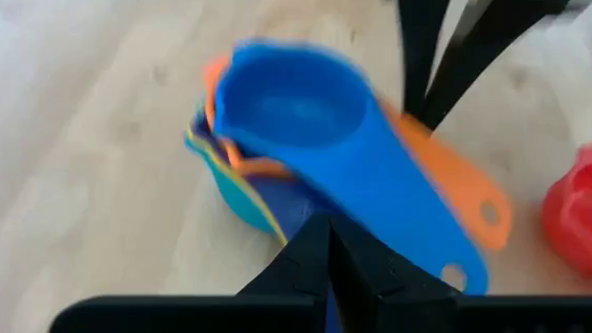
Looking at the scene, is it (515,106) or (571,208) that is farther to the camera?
(515,106)

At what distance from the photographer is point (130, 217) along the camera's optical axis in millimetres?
186

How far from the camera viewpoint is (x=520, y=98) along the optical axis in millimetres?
253

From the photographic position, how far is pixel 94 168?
20.2cm

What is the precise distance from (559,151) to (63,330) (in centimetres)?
28.0

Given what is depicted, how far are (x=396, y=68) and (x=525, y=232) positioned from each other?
146 mm

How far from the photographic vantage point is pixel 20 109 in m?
0.225

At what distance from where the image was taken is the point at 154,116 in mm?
226

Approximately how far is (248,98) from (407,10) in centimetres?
7.6

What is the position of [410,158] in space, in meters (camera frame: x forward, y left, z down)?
(0.133, -0.045, -0.003)

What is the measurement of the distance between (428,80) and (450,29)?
185mm

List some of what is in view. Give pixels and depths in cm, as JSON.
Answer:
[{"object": "dark blue handle", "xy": [297, 213], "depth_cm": 12.8}]

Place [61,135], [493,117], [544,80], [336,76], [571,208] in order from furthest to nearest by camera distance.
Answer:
[544,80] → [493,117] → [61,135] → [571,208] → [336,76]

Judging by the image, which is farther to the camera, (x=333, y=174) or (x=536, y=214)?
(x=536, y=214)

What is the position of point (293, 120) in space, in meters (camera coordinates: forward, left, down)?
(0.158, 0.001, -0.021)

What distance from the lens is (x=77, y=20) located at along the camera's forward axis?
0.918ft

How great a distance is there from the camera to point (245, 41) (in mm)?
274

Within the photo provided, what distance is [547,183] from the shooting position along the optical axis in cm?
21.1
